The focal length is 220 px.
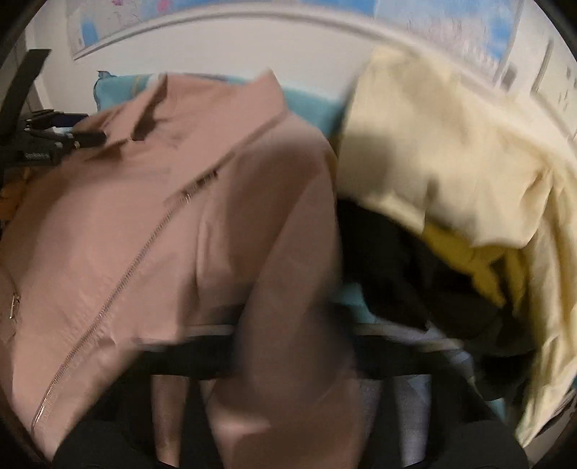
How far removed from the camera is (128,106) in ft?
0.593

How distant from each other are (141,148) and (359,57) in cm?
23.4

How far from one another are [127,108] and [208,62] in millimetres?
119

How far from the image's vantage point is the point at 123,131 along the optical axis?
17.3cm

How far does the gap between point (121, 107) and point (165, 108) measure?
0.067 metres

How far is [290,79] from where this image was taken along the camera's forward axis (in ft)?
0.671

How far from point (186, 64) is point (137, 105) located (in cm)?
10.2

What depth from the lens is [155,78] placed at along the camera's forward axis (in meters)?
0.236

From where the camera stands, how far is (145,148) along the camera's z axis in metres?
0.175

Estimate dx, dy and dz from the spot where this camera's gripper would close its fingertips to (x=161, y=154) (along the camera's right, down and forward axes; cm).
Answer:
(-11.9, -11.2, 4.5)

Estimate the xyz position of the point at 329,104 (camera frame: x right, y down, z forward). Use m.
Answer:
(0.046, -0.145, 0.212)

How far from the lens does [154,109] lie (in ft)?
0.631

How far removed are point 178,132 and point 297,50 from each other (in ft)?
0.492

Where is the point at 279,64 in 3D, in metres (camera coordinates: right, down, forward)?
(-0.009, -0.191, 0.194)

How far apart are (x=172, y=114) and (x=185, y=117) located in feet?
0.076

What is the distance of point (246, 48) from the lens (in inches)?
7.32

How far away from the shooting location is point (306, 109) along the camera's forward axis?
22.0cm

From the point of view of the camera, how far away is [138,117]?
7.05 inches

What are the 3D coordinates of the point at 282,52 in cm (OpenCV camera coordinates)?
(-0.5, -19.8, 18.1)
